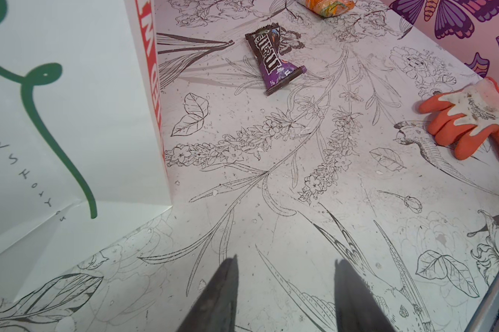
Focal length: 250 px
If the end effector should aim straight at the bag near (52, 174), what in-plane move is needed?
0.13m to the left and 0.00m up
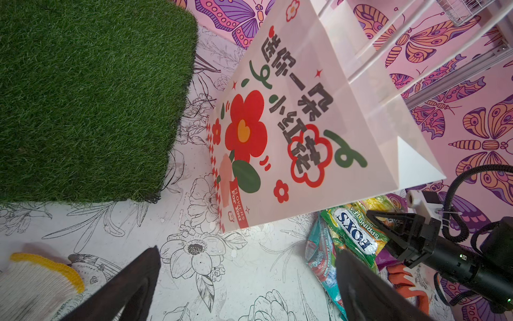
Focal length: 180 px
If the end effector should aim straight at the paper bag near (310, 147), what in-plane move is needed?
0.05m to the right and 0.02m up
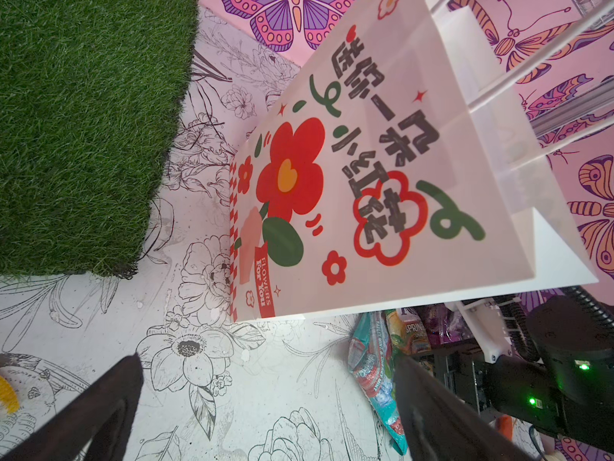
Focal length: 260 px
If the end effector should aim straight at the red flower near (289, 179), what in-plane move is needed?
0.02m to the right and 0.02m up
